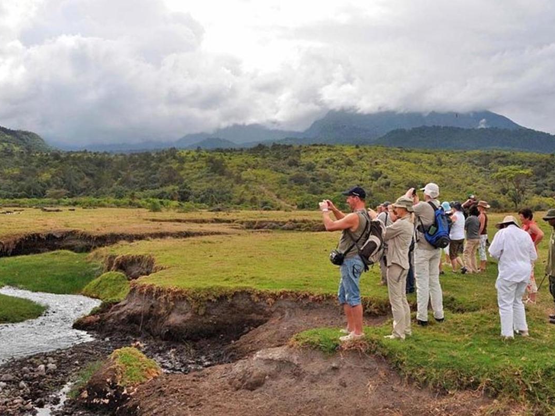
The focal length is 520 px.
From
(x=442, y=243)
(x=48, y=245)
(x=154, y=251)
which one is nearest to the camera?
(x=442, y=243)

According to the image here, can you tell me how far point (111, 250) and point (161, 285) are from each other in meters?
13.5

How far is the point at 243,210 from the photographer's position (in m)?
74.6

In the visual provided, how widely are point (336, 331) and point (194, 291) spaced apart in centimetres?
731

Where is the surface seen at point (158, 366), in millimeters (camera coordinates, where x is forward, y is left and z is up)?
(14360, 3318, -4426)

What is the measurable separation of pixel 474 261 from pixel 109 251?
21.5 metres

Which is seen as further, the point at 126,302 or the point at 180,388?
the point at 126,302

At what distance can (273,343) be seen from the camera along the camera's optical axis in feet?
50.4

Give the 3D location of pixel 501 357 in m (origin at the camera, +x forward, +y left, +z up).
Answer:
(11.25, -4.82, -3.22)

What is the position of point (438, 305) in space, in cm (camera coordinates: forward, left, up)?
(1396, -433, -262)

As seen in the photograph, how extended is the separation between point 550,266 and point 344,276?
6.79 meters

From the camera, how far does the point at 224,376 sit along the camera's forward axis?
12.9 meters

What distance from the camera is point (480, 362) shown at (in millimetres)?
11061

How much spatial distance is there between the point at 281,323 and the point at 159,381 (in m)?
4.96

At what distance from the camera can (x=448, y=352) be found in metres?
11.6

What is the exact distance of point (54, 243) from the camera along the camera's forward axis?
38.5 meters

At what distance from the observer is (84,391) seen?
13.3 m

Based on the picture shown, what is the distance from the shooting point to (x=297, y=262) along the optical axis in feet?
80.7

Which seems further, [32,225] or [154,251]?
[32,225]

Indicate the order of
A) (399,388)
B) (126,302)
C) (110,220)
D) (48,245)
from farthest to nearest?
(110,220) > (48,245) > (126,302) > (399,388)

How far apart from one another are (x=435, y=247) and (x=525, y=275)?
7.12 ft

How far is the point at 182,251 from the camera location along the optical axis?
95.8 ft
